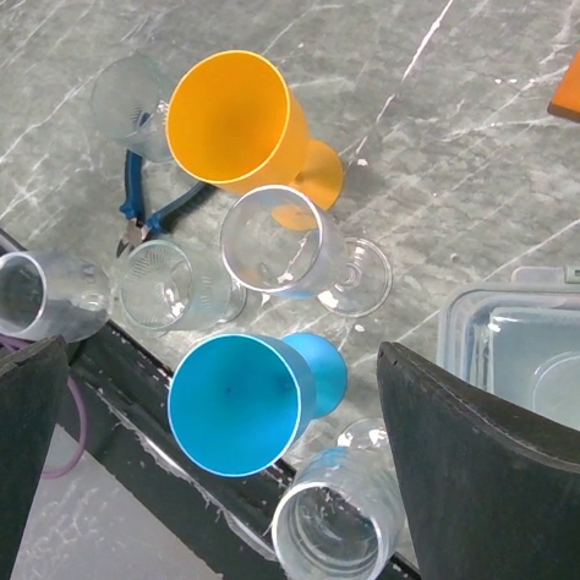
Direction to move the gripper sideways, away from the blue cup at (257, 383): left.
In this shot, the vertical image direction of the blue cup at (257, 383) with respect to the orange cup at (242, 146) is down.
